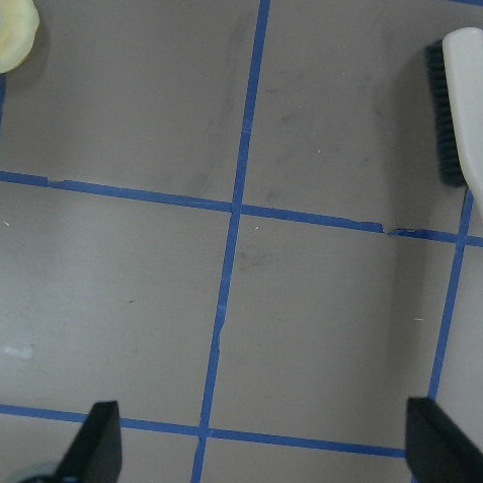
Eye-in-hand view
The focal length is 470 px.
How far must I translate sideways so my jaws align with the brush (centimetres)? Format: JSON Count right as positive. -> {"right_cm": 21.1}
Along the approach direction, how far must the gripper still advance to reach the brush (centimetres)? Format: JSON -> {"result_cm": 28.0}
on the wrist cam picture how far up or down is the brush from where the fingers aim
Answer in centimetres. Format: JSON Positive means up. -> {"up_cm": 11.2}
